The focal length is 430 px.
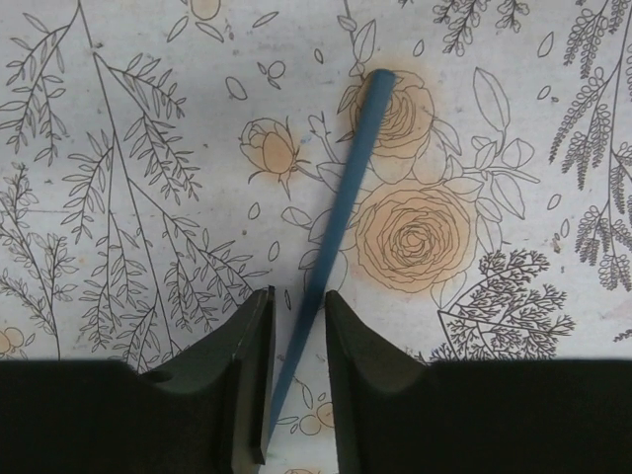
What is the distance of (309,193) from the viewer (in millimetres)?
141

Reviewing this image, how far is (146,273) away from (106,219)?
2.3cm

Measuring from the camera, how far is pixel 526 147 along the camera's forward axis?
0.135 meters

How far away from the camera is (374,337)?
0.098 metres

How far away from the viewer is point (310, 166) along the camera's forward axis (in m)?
0.139

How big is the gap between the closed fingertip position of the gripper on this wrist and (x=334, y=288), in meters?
0.013

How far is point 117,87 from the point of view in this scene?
133 mm

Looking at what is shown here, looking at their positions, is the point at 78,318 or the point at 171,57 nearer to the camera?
the point at 171,57

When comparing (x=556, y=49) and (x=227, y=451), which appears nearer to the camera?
(x=227, y=451)

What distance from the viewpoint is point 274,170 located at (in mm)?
139

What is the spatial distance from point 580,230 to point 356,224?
7.4 centimetres

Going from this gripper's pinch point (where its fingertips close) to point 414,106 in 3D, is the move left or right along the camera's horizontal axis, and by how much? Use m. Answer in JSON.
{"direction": "right", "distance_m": 0.037}

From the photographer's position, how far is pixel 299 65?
0.130 metres

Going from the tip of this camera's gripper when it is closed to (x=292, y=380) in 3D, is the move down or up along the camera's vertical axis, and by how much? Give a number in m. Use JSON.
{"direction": "down", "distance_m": 0.035}

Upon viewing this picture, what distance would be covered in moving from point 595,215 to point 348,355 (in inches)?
4.12

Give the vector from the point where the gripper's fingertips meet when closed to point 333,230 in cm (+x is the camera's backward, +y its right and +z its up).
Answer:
(0.5, 1.2, 2.2)

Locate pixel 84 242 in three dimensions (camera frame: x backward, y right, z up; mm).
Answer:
(-149, -83, -2)

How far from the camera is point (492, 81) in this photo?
12.9 cm

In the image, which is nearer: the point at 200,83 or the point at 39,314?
the point at 200,83

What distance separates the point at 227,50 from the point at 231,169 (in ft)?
0.119

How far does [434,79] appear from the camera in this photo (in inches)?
5.11

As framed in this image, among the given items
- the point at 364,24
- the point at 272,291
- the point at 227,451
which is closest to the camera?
the point at 227,451

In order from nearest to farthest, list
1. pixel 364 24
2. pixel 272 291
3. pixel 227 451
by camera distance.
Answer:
pixel 227 451 → pixel 364 24 → pixel 272 291

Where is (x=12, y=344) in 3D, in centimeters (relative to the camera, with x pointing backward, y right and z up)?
(-16.3, -12.0, -4.2)

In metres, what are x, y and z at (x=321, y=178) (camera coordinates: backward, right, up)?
(-0.140, 0.002, 0.019)

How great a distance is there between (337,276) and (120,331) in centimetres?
8.5

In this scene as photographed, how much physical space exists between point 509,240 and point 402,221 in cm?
3.6
